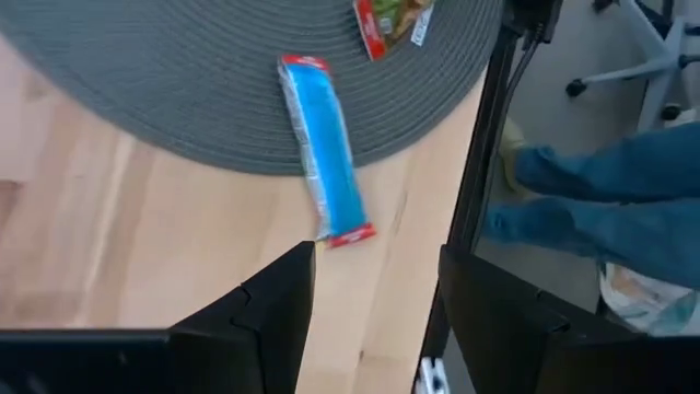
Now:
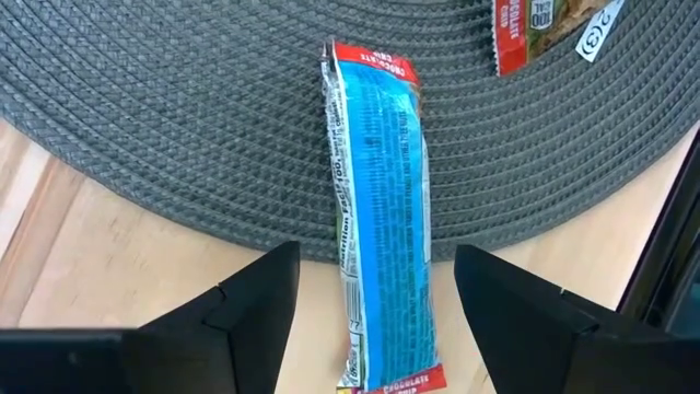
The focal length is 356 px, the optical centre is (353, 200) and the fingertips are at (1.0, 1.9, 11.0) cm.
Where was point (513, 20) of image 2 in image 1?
[372, 30]
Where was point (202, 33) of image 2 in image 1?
[206, 58]
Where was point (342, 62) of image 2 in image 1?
[289, 65]
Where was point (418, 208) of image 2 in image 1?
[342, 138]
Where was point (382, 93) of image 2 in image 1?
[312, 78]
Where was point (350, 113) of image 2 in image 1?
[298, 91]
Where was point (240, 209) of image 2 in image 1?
[247, 153]
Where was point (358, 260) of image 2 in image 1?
[315, 166]
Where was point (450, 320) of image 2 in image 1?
[370, 195]
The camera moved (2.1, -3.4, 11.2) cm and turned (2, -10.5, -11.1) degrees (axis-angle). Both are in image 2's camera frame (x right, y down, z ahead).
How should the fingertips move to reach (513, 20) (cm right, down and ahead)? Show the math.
Match in image 1: (372, 30)
Lens distortion: small
Corrected for the turn = (372, 30) rotated by (-2, 10.5, 11.1) degrees = (470, 53)
Shift in x = 470 - 513 = -43 px
Pixels from centre = 470 - 353 = 117 px
Depth = (focal length · move right - pixels from centre · move ahead) / shift = (356 · 2.1 - 117 · 11.2) / (-43) = (747.6 - 1310.4) / (-43) = -562.8 / (-43) = 13.1 cm
Right of the camera = (x - centre x) · depth / focal length = (513 - 353) · 13.1 / 356 = 5.9 cm
Down from the camera = (y - centre y) · depth / focal length = (20 - 200) · 13.1 / 356 = -6.6 cm
From the fingertips = (right, down, depth) - fingertips = (5.9, -6.6, 13.1) - (1.0, 1.9, 11.0) = (4.9, -8.5, 2.1) cm
Between the fingers? no
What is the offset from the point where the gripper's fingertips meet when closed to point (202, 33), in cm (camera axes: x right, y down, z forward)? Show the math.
Match in image 1: (206, 58)
Lens distortion: small
Corrected for the turn = (206, 58) rotated by (-2, 10.5, 11.1) degrees = (305, 61)
Shift in x = 305 - 202 = 103 px
Pixels from centre = 305 - 353 = -48 px
Depth = (focal length · move right - pixels from centre · move ahead) / shift = (356 · 2.1 - (-48) · 11.2) / 103 = (747.6 - (-537.6)) / 103 = 1285.2 / 103 = 12.5 cm
Right of the camera = (x - centre x) · depth / focal length = (202 - 353) · 12.5 / 356 = -5.3 cm
Down from the camera = (y - centre y) · depth / focal length = (33 - 200) · 12.5 / 356 = -5.9 cm
From the fingertips = (right, down, depth) - fingertips = (-5.3, -5.9, 12.5) - (1.0, 1.9, 11.0) = (-6.3, -7.8, 1.5) cm
Between the fingers? no
